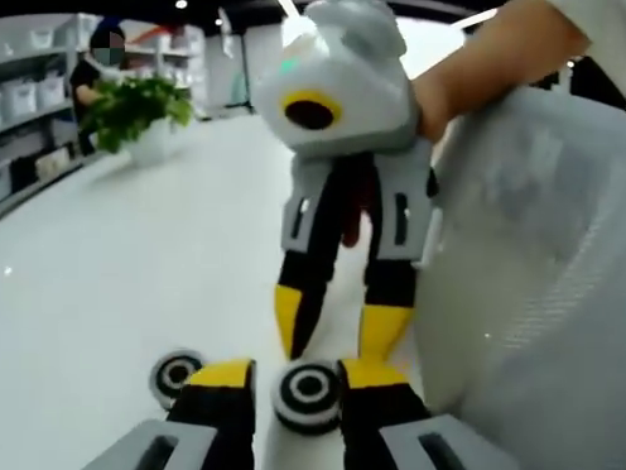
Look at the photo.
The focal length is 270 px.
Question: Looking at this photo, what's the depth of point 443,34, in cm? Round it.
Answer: 359 centimeters.

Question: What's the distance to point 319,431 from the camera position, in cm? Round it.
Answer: 11 centimeters.

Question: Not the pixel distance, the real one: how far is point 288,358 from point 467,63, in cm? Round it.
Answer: 26 centimeters.

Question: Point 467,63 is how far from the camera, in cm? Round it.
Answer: 16 centimeters.

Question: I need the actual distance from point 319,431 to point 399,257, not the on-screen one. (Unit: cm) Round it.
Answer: 10 centimeters.

